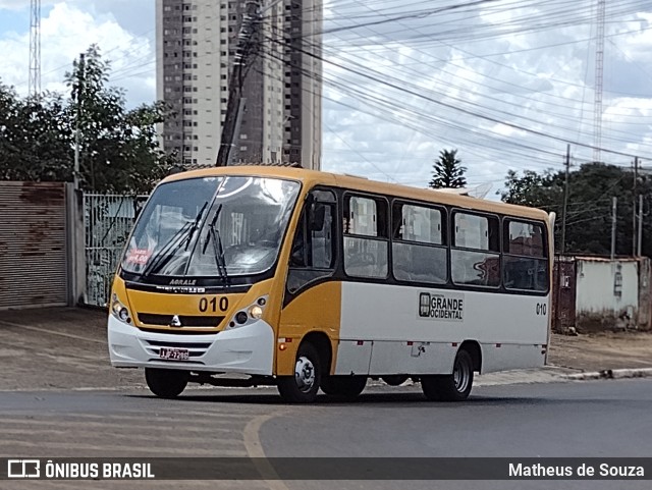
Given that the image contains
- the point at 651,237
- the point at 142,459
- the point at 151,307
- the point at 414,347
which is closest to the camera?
the point at 142,459

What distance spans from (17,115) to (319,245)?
58.8 feet

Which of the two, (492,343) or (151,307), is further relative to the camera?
(492,343)

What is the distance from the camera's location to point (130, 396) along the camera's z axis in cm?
1430

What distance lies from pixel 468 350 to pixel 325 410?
5.28 meters

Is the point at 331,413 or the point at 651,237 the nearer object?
the point at 331,413

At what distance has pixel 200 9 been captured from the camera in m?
69.7

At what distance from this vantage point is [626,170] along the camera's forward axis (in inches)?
2756

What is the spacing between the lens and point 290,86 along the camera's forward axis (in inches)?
2496

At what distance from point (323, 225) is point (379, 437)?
3839 mm

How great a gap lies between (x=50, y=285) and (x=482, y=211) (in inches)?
400

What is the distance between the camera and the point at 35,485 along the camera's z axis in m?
7.47

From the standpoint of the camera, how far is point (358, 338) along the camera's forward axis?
48.4 feet

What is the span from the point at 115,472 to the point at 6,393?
7.42m

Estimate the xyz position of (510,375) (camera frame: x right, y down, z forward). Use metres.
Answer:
(4.31, 3.04, 25.78)

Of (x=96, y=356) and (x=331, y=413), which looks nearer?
(x=331, y=413)

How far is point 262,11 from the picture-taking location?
26.4 m

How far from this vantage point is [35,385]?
16.4 metres

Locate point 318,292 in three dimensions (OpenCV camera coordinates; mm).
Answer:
(-96, 599, 13836)

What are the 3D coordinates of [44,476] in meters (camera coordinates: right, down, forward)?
(-1.95, 1.60, 7.67)

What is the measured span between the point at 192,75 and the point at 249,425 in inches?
2475

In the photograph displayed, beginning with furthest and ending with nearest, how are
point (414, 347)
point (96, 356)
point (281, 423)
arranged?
point (96, 356) > point (414, 347) > point (281, 423)

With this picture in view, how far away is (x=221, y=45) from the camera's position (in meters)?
70.6
